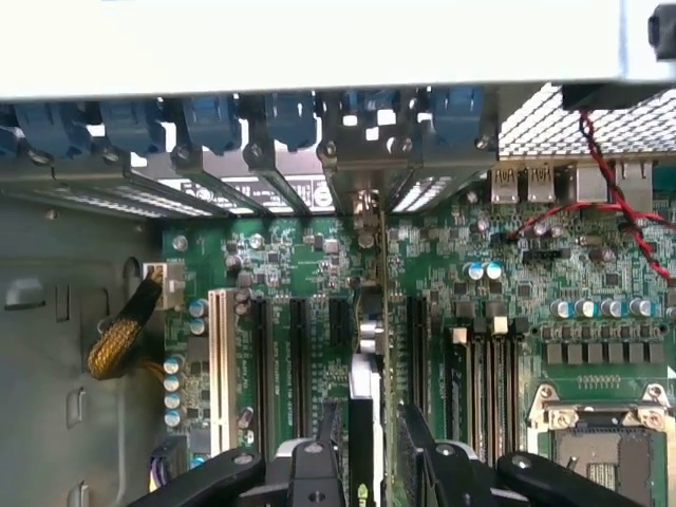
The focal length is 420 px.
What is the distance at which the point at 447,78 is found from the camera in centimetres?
7.1

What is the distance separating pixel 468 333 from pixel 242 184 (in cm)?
13.2

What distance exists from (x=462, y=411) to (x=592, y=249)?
0.110 m

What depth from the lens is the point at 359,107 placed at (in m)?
0.109

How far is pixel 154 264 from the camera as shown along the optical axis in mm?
202

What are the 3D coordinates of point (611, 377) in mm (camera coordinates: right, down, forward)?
(144, 63, 216)

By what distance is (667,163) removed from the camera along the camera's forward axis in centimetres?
19.4

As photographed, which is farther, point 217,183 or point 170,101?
point 217,183

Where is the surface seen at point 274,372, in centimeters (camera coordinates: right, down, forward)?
(-3.4, 6.1, 22.2)

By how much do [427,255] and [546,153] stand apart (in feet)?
0.243

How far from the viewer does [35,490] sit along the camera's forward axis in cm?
14.3

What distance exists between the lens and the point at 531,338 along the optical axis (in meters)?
0.219

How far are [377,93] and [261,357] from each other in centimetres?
15.9

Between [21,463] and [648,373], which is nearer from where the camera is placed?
[21,463]

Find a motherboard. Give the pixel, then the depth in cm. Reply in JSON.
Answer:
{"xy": [276, 265], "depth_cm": 22.3}

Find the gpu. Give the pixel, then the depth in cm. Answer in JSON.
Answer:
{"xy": [369, 350], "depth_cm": 16.2}

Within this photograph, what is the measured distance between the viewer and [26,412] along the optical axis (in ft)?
0.459

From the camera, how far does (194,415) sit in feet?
0.727

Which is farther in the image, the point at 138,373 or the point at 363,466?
the point at 138,373
